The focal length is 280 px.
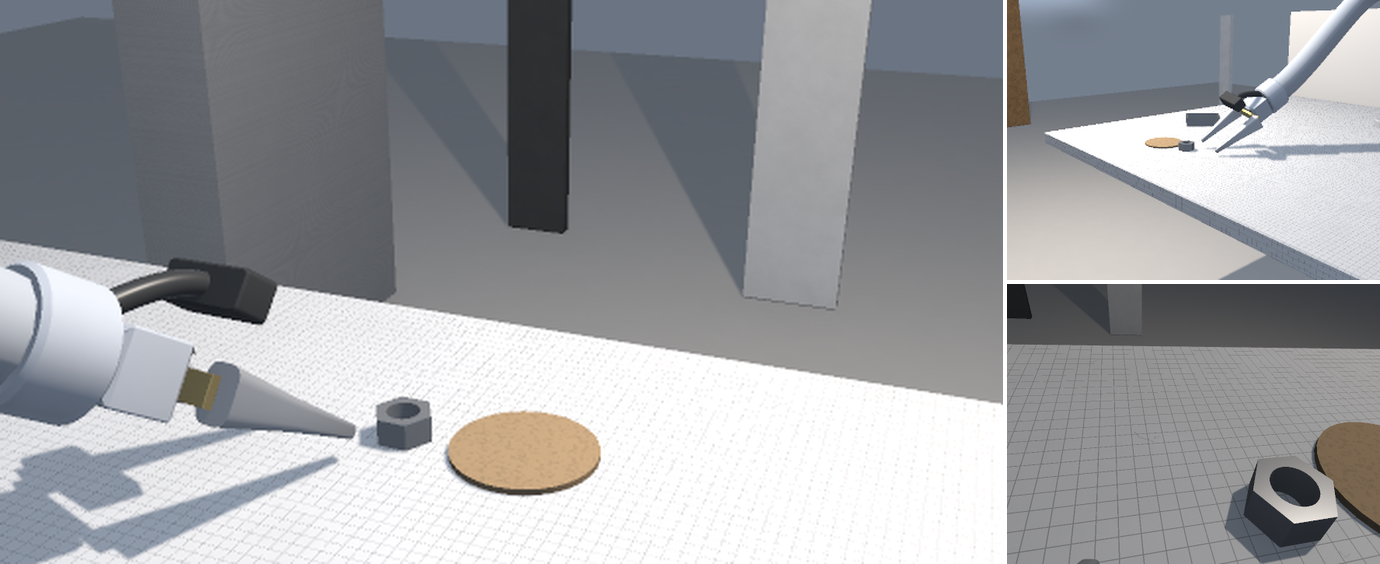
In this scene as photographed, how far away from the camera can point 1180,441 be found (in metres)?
0.15

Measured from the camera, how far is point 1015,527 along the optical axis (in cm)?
10.4

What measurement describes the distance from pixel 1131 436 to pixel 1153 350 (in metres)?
0.11

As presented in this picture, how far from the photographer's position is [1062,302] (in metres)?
2.19

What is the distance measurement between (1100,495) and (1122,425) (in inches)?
1.90

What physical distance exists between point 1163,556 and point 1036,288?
2933 millimetres

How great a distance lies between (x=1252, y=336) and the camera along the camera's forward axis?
206.8 centimetres

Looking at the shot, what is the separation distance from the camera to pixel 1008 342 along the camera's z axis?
1.55 metres

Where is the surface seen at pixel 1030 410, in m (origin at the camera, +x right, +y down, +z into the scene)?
(-0.093, -0.008, 0.157)

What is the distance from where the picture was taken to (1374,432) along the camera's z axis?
17.3 centimetres

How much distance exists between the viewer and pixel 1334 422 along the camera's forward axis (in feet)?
0.60

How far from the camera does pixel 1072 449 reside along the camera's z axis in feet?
0.45

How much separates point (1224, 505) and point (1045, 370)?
6.13 inches

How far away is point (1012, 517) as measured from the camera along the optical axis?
106 millimetres

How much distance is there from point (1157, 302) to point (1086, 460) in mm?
2614

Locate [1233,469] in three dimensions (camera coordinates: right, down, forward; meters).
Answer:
(0.020, 0.023, 0.139)

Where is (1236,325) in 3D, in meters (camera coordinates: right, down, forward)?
(0.338, -0.787, 2.224)
